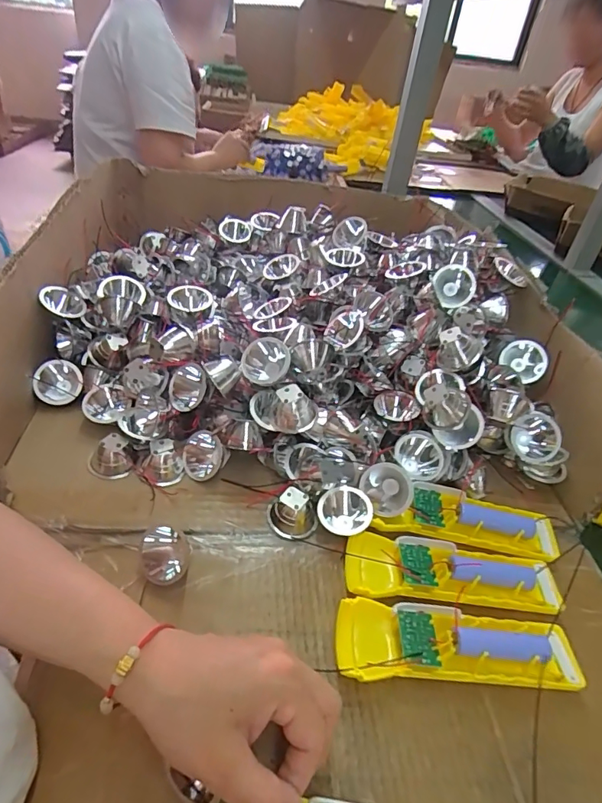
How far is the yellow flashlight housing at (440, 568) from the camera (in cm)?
35.6
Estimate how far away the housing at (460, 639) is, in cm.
31.8
